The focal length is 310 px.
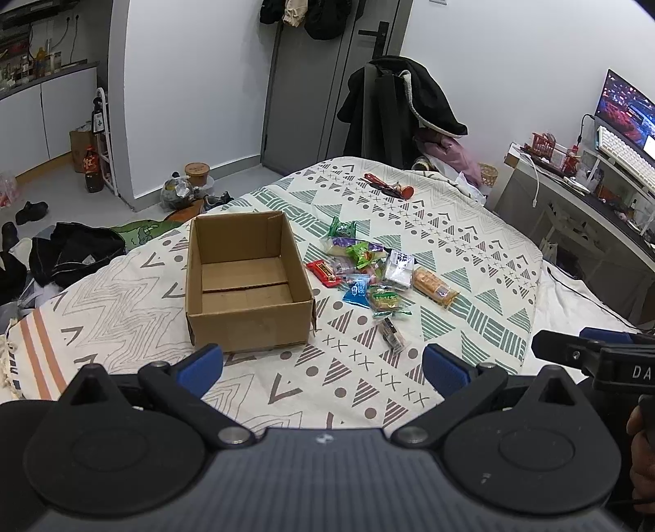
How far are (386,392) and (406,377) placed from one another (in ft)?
0.126

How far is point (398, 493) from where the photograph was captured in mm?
42

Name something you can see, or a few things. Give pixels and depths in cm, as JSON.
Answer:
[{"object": "cardboard box", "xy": [246, 282], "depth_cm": 48.3}]

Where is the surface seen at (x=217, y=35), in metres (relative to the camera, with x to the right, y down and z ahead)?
(-0.524, -1.174, 1.106)

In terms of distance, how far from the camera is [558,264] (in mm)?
892

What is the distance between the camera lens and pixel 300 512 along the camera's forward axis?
0.039 metres

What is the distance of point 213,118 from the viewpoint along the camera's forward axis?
1.429 m

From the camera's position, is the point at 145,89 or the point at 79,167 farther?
the point at 79,167

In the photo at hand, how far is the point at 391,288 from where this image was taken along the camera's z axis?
0.509 meters

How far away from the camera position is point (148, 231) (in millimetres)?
1224

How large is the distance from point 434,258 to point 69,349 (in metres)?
0.692

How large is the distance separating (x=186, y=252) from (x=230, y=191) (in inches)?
46.86

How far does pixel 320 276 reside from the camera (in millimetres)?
523

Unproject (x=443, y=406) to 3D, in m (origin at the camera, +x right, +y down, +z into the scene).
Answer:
(0.031, 0.035, 0.069)

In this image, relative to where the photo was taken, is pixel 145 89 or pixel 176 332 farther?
pixel 145 89

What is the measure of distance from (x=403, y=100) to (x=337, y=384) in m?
0.961

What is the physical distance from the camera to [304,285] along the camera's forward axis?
39.0cm

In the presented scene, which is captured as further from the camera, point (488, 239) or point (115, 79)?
point (115, 79)
